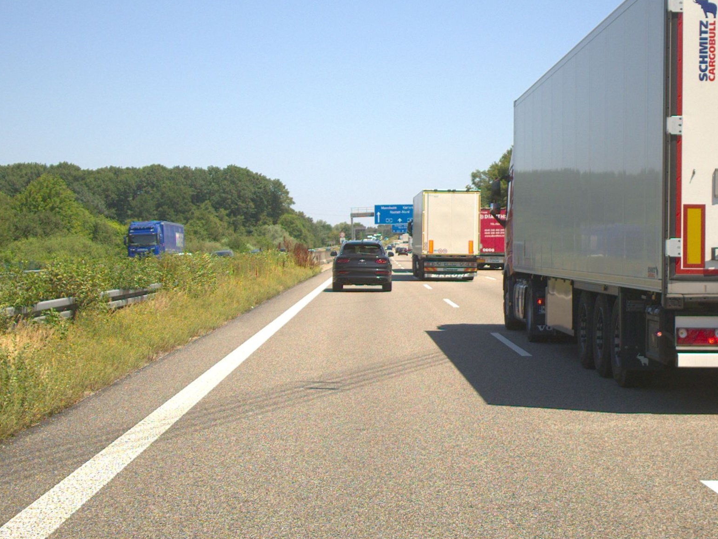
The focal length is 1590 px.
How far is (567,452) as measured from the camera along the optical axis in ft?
39.1

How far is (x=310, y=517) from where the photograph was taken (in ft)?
30.2

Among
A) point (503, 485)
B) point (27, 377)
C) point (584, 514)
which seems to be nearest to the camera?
point (584, 514)

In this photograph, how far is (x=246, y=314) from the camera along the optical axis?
33526mm

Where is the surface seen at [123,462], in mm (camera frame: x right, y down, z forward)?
(-1672, 1361, 11295)

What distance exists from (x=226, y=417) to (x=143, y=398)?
6.53 feet

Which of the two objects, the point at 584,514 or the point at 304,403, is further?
the point at 304,403

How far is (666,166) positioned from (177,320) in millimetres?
13569

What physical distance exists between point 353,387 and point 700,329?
5.11 m

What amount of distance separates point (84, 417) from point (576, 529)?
662 centimetres

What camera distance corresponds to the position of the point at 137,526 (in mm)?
8647

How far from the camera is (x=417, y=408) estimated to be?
1509cm

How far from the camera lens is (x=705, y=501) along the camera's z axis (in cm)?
961

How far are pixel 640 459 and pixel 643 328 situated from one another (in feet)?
16.0

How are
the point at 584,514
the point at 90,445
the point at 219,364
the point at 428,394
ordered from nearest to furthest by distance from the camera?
1. the point at 584,514
2. the point at 90,445
3. the point at 428,394
4. the point at 219,364

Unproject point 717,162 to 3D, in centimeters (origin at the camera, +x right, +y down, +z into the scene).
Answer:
(284, -84, 1253)

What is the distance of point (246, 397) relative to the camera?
1604 centimetres

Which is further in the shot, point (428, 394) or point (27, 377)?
point (428, 394)

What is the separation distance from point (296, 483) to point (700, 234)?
14.6 feet

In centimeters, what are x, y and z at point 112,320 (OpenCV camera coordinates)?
(-353, 71, 2276)

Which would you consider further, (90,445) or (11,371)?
(11,371)

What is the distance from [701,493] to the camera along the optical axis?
1002 centimetres

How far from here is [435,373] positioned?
63.2ft
